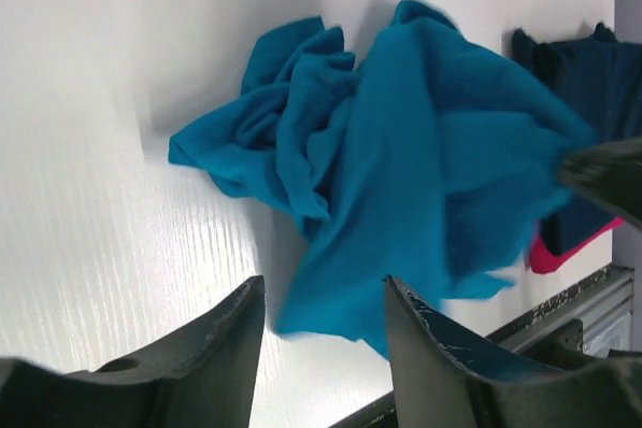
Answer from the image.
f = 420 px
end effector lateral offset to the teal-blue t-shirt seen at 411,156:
4.7 centimetres to the right
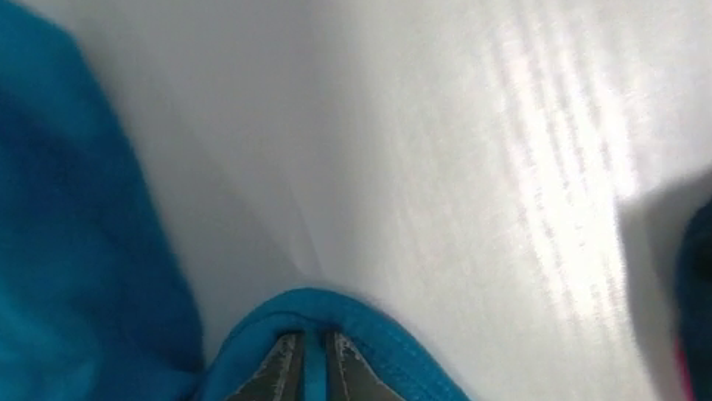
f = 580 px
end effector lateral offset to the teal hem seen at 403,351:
2.4 centimetres to the right
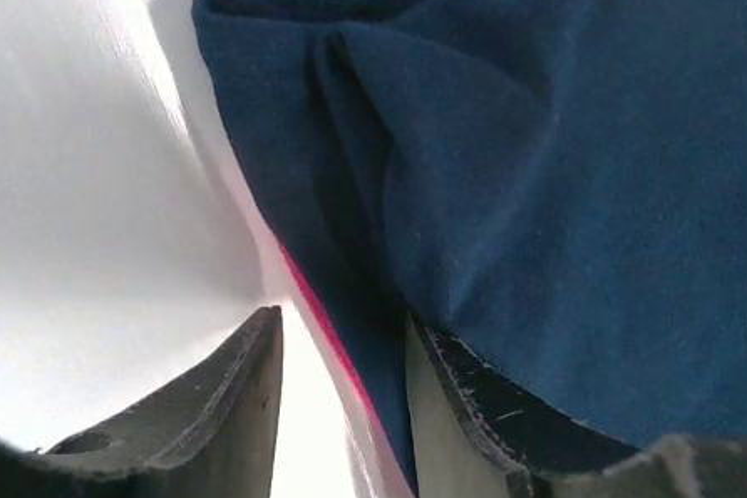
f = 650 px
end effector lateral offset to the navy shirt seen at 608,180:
6.6 centimetres to the right
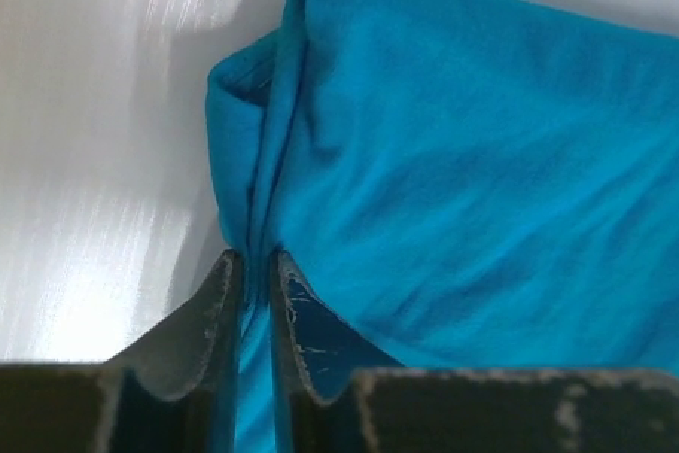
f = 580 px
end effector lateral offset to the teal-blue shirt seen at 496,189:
7.1 centimetres to the right
